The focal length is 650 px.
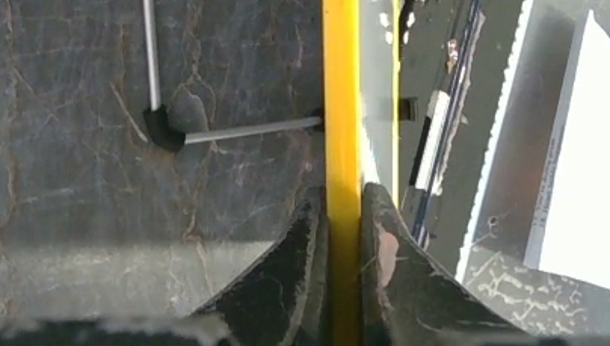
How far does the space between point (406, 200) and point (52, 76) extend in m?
0.249

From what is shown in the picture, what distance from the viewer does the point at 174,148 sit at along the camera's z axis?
330 millimetres

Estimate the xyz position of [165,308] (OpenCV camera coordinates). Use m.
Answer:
(-0.072, 0.070, 0.352)

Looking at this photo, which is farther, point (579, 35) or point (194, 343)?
point (579, 35)

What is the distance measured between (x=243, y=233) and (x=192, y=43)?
11.0 cm

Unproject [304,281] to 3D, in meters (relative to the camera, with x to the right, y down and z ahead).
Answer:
(0.000, 0.015, 0.094)

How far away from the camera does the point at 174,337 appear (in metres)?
0.038

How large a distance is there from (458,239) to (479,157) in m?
0.063

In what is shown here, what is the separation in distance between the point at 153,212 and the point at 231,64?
0.085 metres

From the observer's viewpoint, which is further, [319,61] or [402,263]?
[319,61]

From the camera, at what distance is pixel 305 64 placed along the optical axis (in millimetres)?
372

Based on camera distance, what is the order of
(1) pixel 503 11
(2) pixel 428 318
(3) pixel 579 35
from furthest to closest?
(3) pixel 579 35, (1) pixel 503 11, (2) pixel 428 318

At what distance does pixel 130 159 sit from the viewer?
1.052ft

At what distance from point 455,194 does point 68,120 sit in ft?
0.927

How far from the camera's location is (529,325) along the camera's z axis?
22.85 inches

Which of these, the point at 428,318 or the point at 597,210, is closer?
the point at 428,318

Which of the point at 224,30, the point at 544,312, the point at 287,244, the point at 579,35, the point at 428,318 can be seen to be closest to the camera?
the point at 428,318

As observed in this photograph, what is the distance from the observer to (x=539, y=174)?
0.542 metres

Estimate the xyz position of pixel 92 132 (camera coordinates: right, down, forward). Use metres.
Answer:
(-0.097, -0.019, 0.306)

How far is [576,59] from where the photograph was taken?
1.649 feet

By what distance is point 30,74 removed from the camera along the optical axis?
284mm

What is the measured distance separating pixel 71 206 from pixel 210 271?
0.087m

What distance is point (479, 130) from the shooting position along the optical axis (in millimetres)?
479
